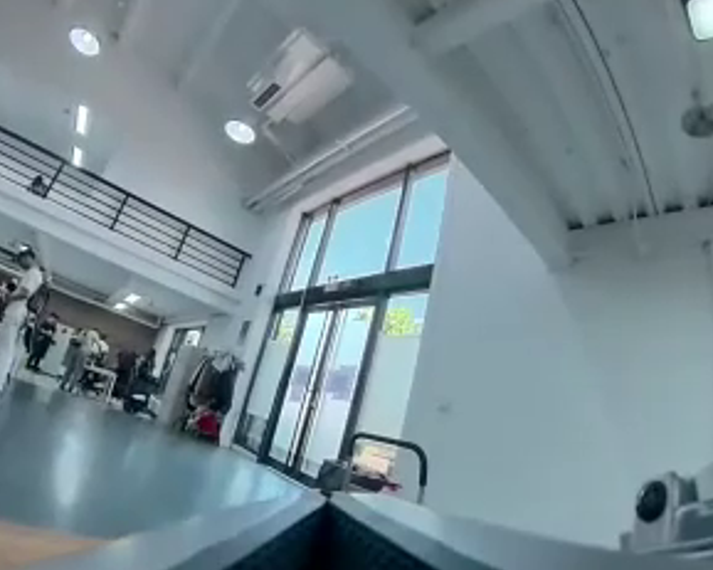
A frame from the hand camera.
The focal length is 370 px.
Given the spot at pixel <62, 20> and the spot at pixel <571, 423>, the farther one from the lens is the spot at pixel <62, 20>.
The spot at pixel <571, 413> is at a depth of 2.41 meters.
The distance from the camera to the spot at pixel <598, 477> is 2.09 meters.
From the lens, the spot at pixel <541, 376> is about 2.70 meters away.
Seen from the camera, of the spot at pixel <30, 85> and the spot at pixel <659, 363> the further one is the spot at pixel <30, 85>.
